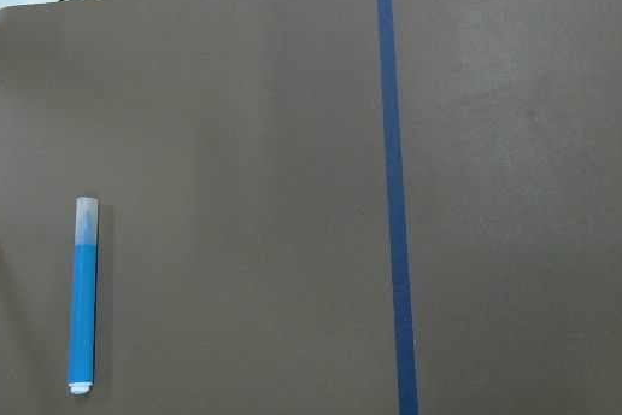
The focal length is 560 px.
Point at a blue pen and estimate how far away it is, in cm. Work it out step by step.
Pixel: (84, 255)
Opposite edges: (80, 394), (86, 197)
Apparent size = √((86 - 80)² + (394 - 197)²) = 197 px
Physical size ≈ 13.4 cm
Distance from the camera = focal length × physical size / apparent size = 560 × 13.4 / 197 = 38.1 cm
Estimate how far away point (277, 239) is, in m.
0.359
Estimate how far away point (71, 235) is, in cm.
41.1
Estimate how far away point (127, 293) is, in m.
0.380
